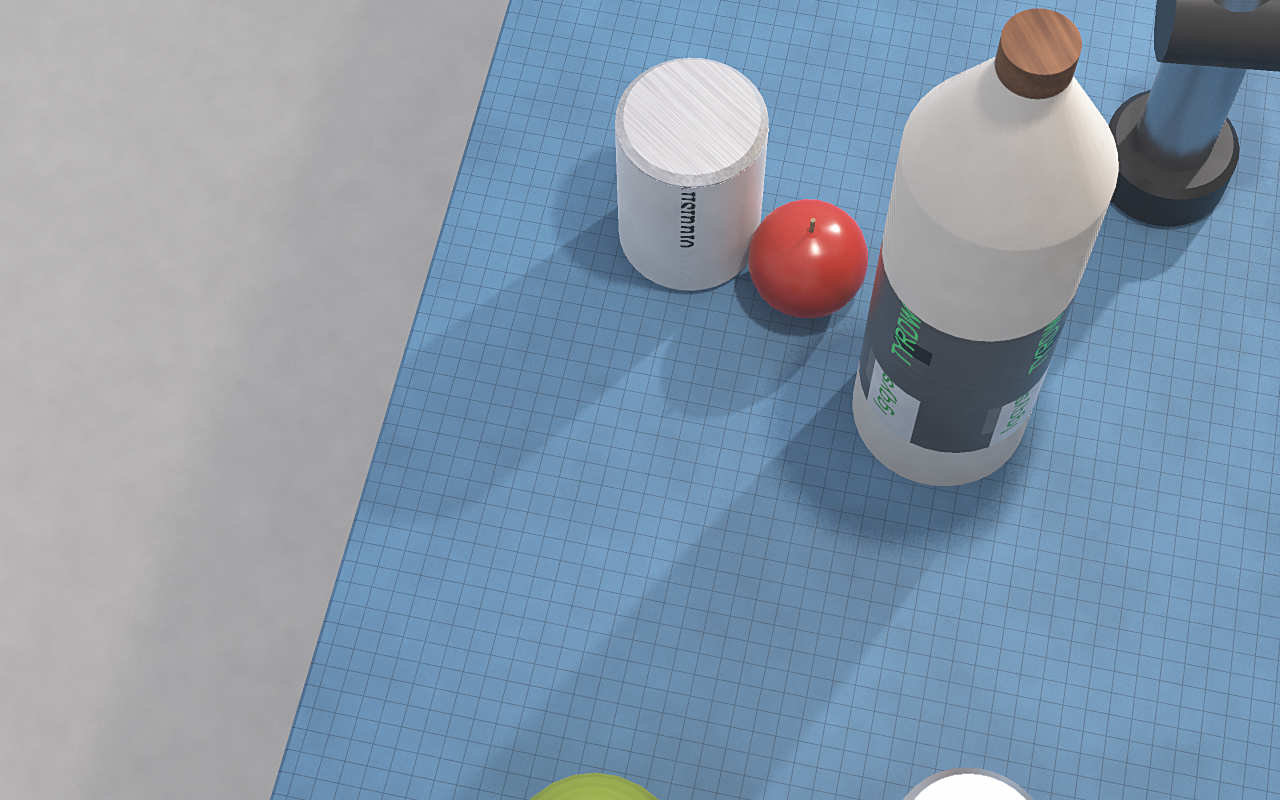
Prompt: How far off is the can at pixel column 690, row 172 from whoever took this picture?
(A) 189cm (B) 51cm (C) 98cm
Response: (C) 98cm

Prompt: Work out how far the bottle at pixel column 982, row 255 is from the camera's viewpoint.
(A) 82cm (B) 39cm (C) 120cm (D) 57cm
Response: (A) 82cm

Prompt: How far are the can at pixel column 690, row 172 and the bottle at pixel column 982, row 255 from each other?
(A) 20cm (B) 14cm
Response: (A) 20cm

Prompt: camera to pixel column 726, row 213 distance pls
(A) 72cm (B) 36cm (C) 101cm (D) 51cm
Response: (C) 101cm

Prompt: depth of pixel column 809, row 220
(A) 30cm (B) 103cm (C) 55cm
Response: (B) 103cm

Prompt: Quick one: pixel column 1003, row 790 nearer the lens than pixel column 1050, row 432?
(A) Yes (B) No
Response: (A) Yes

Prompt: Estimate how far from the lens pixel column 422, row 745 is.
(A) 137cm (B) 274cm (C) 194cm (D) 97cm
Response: (D) 97cm

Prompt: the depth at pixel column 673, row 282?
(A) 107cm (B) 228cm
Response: (A) 107cm

